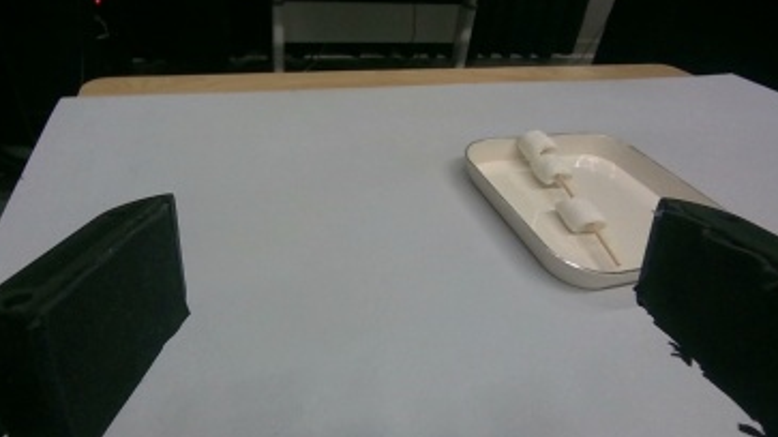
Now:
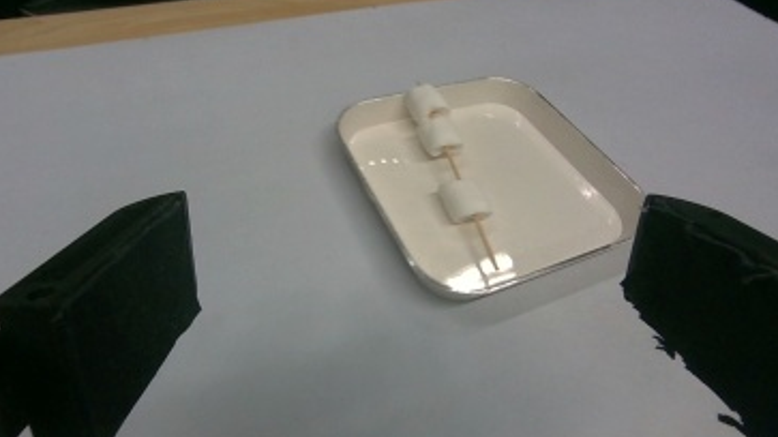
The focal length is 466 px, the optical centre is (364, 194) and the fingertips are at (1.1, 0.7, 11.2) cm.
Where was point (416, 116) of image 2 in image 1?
[529, 155]
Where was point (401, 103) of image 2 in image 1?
[514, 147]
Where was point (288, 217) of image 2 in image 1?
[429, 217]
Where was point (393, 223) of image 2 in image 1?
[526, 222]
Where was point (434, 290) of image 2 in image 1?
[564, 278]
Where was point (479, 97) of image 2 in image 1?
[578, 148]
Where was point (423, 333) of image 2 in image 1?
[558, 309]
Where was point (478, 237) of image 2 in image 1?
[598, 244]
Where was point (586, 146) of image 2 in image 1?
[682, 186]
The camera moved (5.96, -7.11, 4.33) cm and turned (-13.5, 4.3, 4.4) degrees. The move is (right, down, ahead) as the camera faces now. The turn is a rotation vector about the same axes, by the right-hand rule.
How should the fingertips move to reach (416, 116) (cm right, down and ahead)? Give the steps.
Same point in image 1: (529, 155)
Lens distortion: small
Corrected for the turn = (529, 155) rotated by (13.5, -4.3, -4.4) degrees = (490, 31)
Shift in y = 31 - 116 = -85 px
Pixels from centre = 31 - 194 = -163 px
Depth = (focal length × move down - pixels from centre × move ahead) / shift = (466 × (-7.11) - (-163) × 4.33) / (-85) = (-3313.26 - (-705.79)) / (-85) = -2607.47 / (-85) = 30.7 cm
Right of the camera = (x - centre x) × depth / focal length = (416 - 364) × 30.7 / 466 = 3.4 cm
Down from the camera = (y - centre y) × depth / focal length = (116 - 194) × 30.7 / 466 = -5.1 cm
Offset = (right, down, depth) - fingertips = (3.4, -5.1, 30.7) - (1.1, 0.7, 11.2) = (2.3, -5.8, 19.5) cm
Would the fingertips close on that exact spot? no
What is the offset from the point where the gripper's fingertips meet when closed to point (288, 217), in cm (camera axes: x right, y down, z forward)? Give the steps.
Same point in image 1: (429, 217)
Lens distortion: small
Corrected for the turn = (429, 217) rotated by (13.5, -4.3, -4.4) degrees = (392, 103)
Shift in y = 103 - 217 = -114 px
Pixels from centre = 103 - 194 = -91 px
Depth = (focal length × move down - pixels from centre × move ahead) / shift = (466 × (-7.11) - (-91) × 4.33) / (-114) = (-3313.26 - (-394.03)) / (-114) = -2919.23 / (-114) = 25.6 cm
Right of the camera = (x - centre x) × depth / focal length = (288 - 364) × 25.6 / 466 = -4.2 cm
Down from the camera = (y - centre y) × depth / focal length = (217 - 194) × 25.6 / 466 = 1.3 cm
Offset = (right, down, depth) - fingertips = (-4.2, 1.3, 25.6) - (1.1, 0.7, 11.2) = (-5.3, 0.6, 14.4) cm
Would the fingertips close on that exact spot? no
